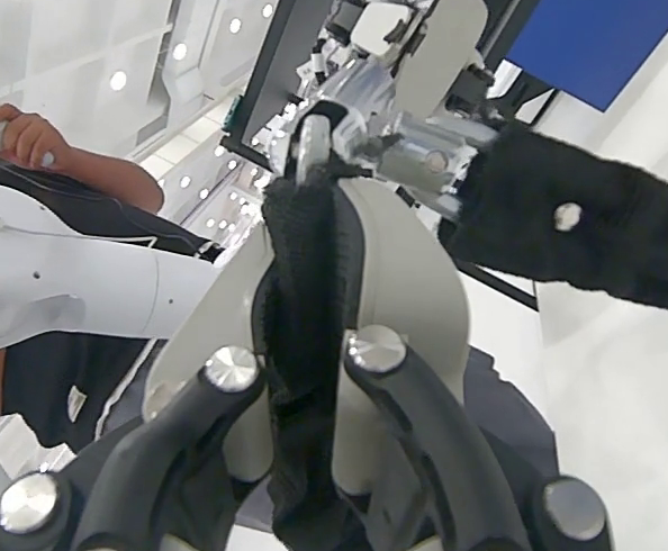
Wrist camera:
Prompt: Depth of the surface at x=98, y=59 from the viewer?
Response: 490.9 centimetres

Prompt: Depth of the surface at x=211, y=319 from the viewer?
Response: 10.1 centimetres

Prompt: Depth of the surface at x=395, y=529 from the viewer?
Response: 8.4 centimetres

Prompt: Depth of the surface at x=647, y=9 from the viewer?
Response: 168.5 centimetres

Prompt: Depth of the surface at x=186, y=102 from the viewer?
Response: 579.1 centimetres

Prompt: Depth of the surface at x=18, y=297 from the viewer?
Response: 43.0 centimetres

